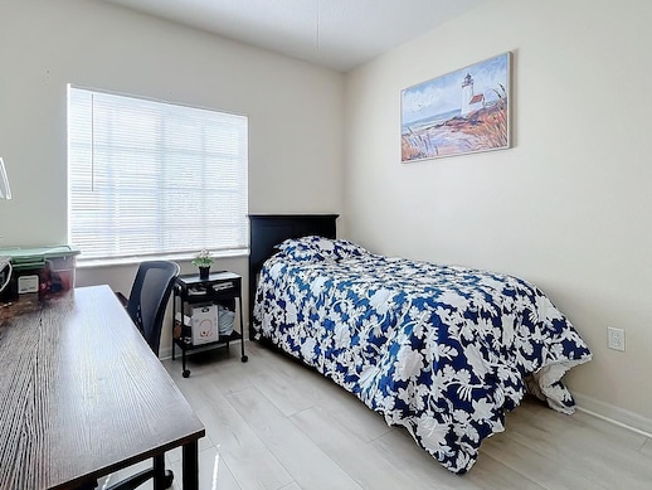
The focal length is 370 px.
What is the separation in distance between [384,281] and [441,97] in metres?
1.62

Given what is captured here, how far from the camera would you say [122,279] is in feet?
9.15

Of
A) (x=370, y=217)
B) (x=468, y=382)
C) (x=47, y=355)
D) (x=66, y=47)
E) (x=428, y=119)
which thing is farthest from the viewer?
(x=370, y=217)

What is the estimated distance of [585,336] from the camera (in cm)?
229

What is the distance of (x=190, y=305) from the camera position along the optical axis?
9.32 feet

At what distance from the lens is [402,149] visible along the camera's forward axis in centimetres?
334

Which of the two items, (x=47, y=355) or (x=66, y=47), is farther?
(x=66, y=47)

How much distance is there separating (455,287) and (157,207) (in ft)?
7.63

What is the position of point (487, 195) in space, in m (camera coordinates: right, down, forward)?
(1.20, -0.37, 2.75)

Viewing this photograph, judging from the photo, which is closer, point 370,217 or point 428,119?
point 428,119

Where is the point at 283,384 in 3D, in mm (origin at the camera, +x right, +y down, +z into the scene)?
(-293, 962, 2575)

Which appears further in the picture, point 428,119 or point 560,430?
point 428,119

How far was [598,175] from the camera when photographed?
2.20 meters

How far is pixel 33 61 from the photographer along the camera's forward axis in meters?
2.40

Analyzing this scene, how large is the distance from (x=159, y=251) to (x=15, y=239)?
2.97ft

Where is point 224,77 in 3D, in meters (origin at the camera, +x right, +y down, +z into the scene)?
(-0.88, -1.46, 3.18)

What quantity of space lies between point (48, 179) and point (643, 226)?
3658 millimetres

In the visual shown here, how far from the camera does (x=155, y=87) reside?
285cm

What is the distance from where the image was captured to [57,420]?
0.78 metres

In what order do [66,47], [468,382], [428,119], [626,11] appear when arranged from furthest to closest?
1. [428,119]
2. [66,47]
3. [626,11]
4. [468,382]

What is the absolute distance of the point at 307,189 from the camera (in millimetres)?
3769

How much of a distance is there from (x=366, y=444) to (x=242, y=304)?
1.75m

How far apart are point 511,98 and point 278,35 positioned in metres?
1.94
